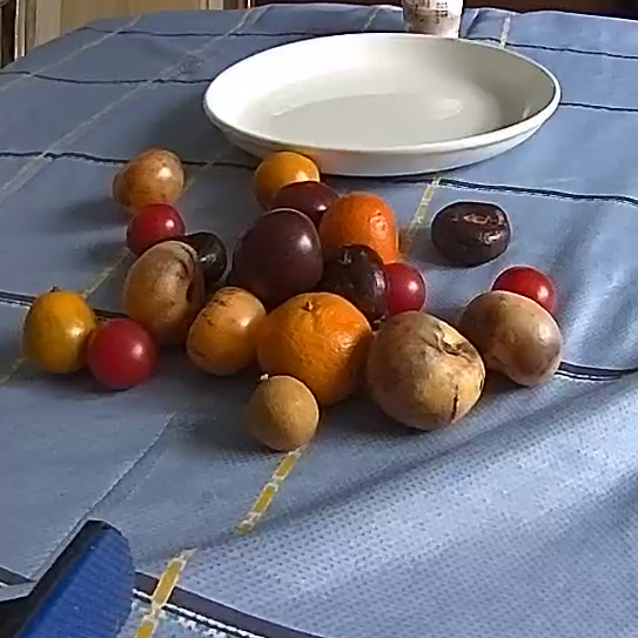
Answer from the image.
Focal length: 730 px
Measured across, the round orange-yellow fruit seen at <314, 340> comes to four centimetres.
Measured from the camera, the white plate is fifty-six centimetres away.
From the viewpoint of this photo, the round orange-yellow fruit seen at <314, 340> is twenty-eight centimetres away.
